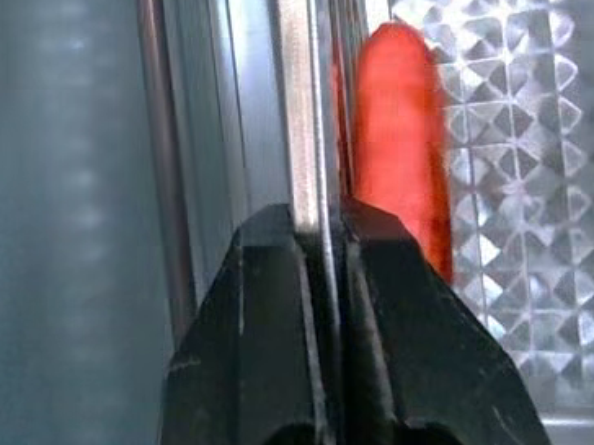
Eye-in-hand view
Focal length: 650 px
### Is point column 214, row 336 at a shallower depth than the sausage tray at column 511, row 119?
yep

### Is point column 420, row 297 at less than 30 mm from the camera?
nope

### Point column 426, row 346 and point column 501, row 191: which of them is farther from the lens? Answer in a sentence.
Seen from the camera, of point column 426, row 346 and point column 501, row 191 the further one is point column 501, row 191.

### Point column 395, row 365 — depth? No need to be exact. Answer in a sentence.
From the lens, point column 395, row 365 is about 64 mm away.

